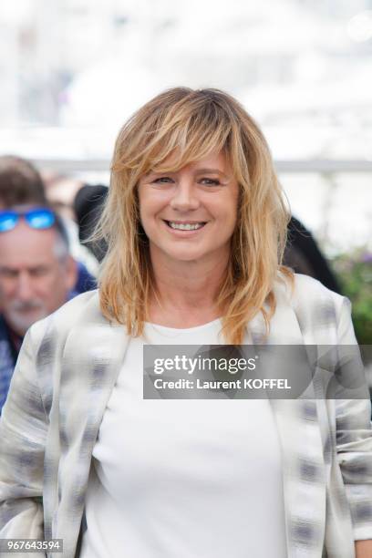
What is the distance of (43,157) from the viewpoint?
25.2 feet

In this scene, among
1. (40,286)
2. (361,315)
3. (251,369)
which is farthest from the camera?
(361,315)

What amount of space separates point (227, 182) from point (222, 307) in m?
0.28

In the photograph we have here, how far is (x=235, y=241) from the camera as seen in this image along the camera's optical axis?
10.9 feet

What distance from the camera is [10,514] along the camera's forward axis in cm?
328

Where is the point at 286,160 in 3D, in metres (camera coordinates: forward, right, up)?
(7.60, 0.46, 0.54)

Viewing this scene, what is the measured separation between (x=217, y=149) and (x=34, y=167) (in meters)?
3.70

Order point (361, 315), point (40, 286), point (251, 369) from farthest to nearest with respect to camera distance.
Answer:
point (361, 315)
point (40, 286)
point (251, 369)

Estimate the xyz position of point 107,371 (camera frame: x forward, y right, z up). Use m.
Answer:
(3.13, -0.15, -0.17)

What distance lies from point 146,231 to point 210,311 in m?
0.20

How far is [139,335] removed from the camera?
126 inches

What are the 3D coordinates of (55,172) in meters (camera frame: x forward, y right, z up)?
(7.59, -0.59, 0.48)

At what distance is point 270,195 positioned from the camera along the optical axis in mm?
3279

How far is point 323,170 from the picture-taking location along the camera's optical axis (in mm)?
7629

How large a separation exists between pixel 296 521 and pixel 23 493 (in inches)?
24.6

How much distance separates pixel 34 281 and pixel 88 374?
2662mm

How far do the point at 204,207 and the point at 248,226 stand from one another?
14 centimetres

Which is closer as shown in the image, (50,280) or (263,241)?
(263,241)

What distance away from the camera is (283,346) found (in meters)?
3.13

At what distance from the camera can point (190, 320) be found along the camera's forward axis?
323 centimetres

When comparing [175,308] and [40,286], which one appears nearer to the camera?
[175,308]

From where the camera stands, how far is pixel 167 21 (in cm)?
768

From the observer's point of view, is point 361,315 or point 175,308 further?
point 361,315
